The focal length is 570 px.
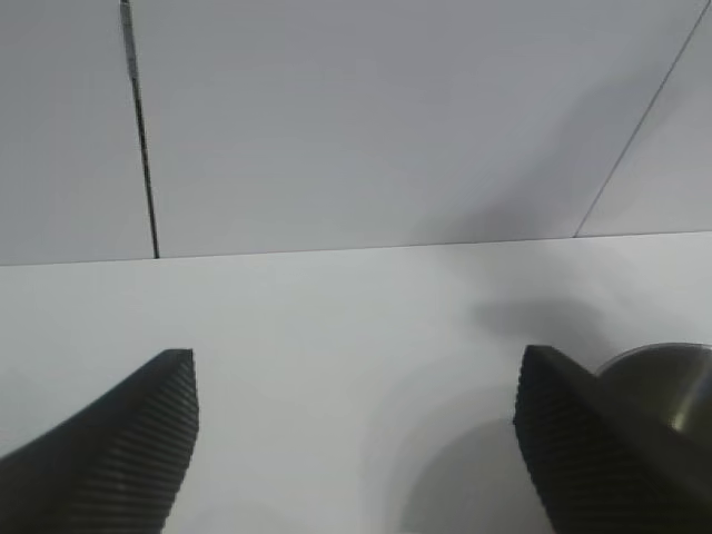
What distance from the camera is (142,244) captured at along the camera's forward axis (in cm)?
46.0

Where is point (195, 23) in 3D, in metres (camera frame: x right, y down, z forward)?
(-0.105, -0.147, 0.359)

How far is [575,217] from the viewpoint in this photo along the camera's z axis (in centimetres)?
57.8

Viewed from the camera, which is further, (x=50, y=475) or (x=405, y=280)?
(x=405, y=280)

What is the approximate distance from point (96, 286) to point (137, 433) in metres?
0.376

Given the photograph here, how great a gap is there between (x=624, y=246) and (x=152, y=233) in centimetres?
46.4

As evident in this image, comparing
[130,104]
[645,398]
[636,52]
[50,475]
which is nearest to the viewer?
[50,475]

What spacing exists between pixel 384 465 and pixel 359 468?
16mm

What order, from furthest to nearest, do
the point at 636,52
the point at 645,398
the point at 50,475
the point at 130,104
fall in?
the point at 636,52, the point at 130,104, the point at 645,398, the point at 50,475

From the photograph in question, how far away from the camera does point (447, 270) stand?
52.3 cm

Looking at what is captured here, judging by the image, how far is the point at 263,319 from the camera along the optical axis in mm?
435

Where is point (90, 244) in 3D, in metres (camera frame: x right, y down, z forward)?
(-0.211, -0.012, 0.447)

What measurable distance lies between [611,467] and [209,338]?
0.360m

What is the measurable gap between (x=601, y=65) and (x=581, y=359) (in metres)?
0.234

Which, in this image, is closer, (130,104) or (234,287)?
(130,104)

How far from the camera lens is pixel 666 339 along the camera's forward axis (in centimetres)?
49.3

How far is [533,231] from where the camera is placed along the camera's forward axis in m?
0.576

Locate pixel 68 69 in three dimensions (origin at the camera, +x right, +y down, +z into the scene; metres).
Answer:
(-0.183, -0.118, 0.357)

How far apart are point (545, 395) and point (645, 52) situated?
443 millimetres

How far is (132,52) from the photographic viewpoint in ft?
1.184

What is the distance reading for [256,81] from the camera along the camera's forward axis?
39.3cm

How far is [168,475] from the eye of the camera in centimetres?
10.7
